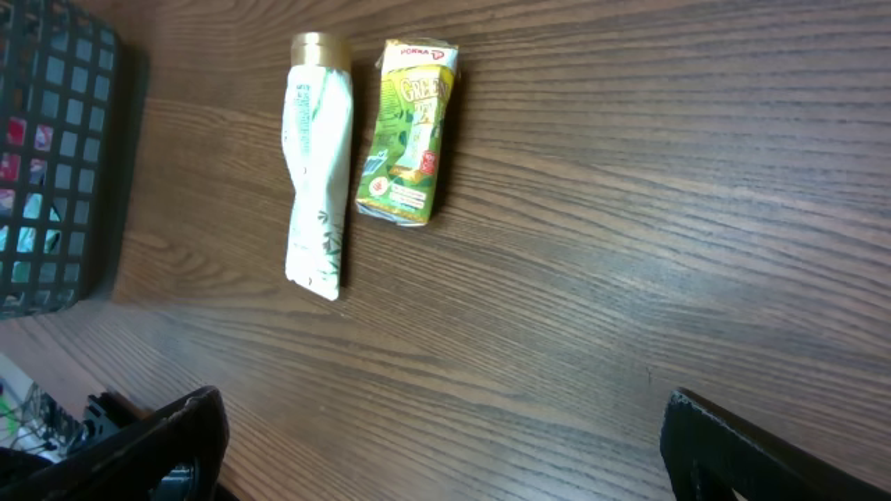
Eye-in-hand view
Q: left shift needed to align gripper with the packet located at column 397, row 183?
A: Yes.
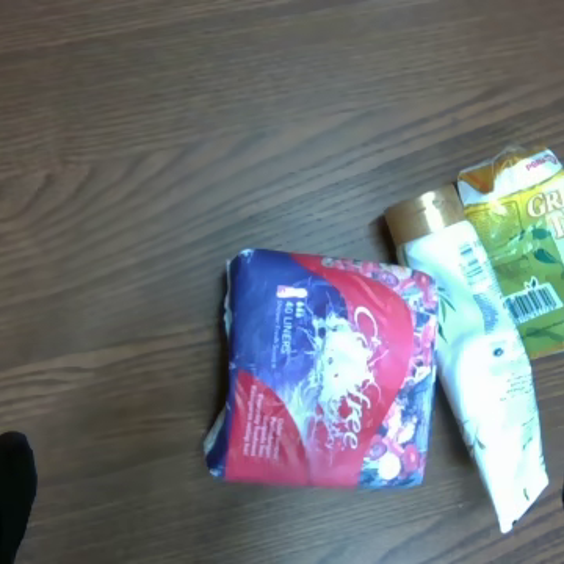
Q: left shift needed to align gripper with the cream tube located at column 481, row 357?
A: No.
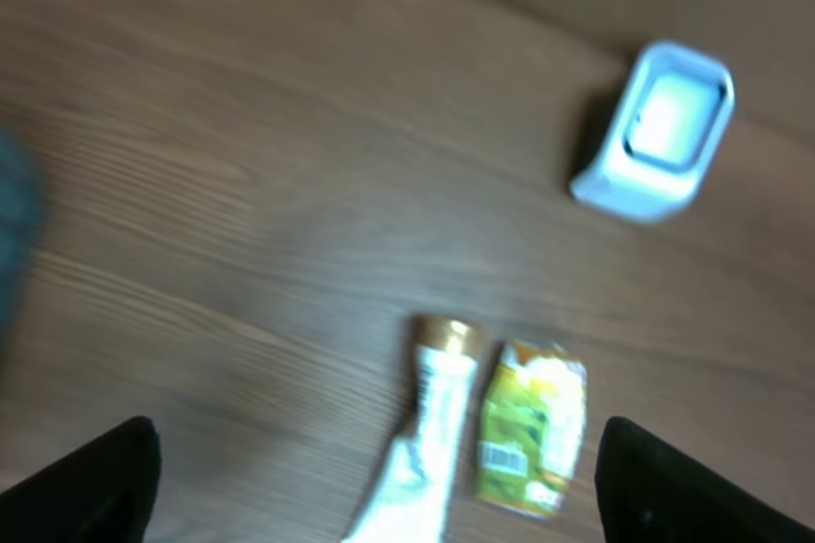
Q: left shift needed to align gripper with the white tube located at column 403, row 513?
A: No.
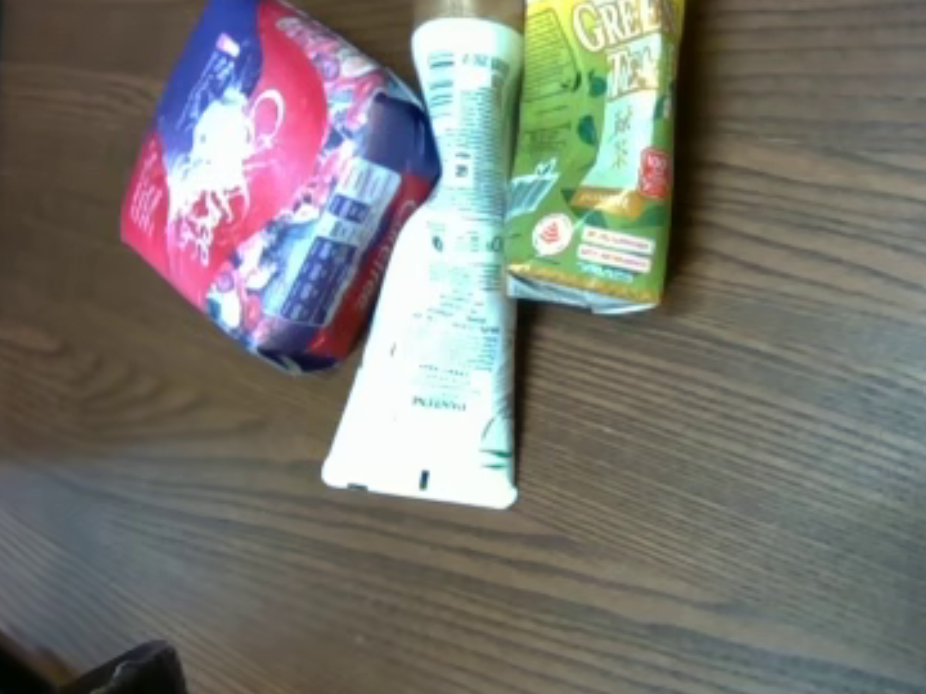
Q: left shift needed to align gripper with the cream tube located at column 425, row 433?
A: Yes.
